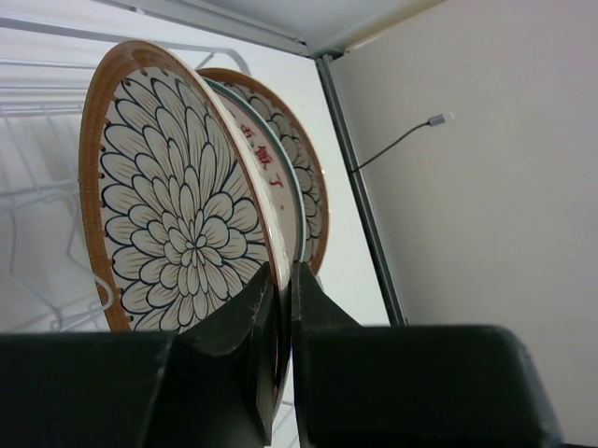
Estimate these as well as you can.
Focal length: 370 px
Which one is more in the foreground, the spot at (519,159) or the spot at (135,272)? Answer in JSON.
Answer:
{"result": "spot at (135,272)"}
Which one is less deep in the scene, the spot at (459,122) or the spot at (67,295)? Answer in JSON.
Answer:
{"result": "spot at (67,295)"}
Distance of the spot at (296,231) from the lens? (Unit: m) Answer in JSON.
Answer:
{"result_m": 0.239}
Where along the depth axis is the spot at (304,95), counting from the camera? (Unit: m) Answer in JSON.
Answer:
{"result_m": 0.688}
